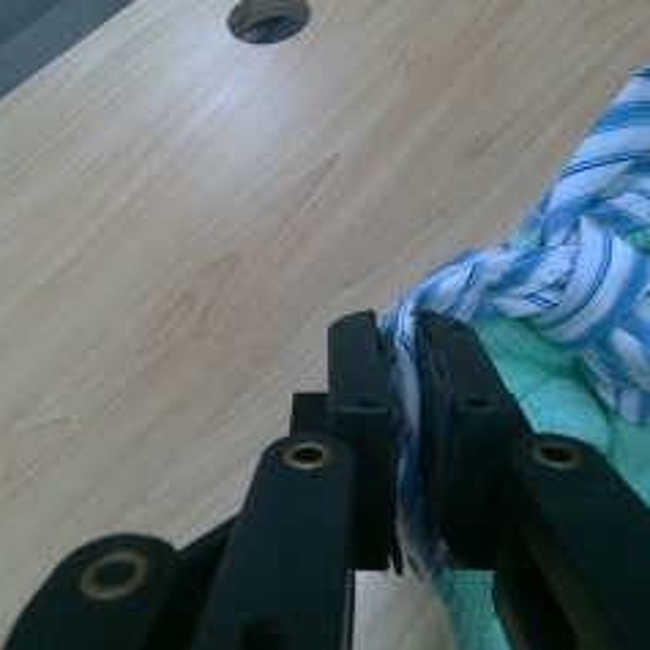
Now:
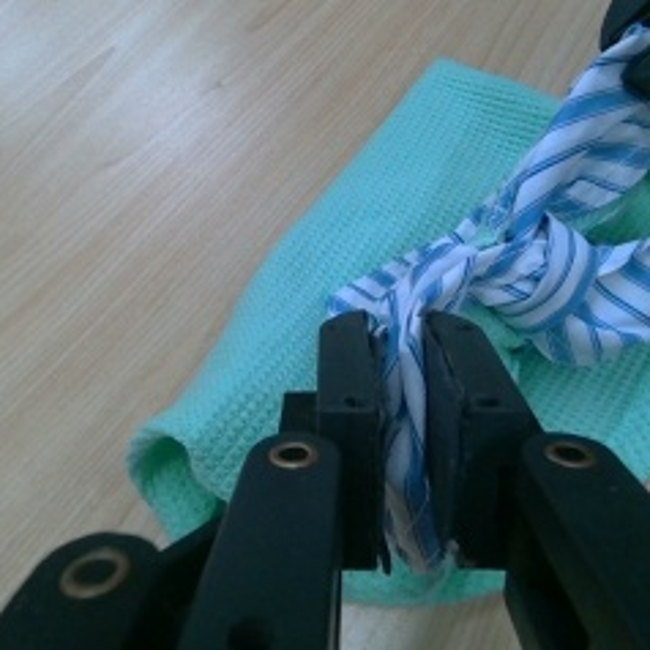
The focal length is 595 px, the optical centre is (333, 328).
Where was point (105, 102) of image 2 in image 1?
[335, 215]
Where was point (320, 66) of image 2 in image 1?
hidden
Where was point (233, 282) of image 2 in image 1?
hidden
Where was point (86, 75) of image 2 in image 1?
[313, 181]
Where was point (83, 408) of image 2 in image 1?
hidden
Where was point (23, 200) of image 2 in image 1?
[268, 310]
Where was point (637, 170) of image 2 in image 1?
moved
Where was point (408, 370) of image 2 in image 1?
moved
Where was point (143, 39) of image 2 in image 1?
[365, 150]
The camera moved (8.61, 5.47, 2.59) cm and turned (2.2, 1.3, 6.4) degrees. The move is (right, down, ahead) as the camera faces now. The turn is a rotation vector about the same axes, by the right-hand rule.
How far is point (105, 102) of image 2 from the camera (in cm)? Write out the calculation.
Same point in image 1: (335, 215)
Lens distortion: small
Corrected for the turn = (335, 215) rotated by (-2.2, -1.3, -6.4) degrees = (310, 240)
Disparity in x = 310 - 105 = 205 px
Pixels from centre = 310 - 333 = -23 px
Depth = (focal length * move right - pixels from centre * move ahead) / disparity = (595 * 8.61 - (-23) * 2.59) / 205 = (5122.95 - (-59.57)) / 205 = 5182.52 / 205 = 25.3 cm
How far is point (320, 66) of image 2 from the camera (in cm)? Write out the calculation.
Same point in image 1: hidden, so can't triangulate
Estimated depth ~ 24.3 cm
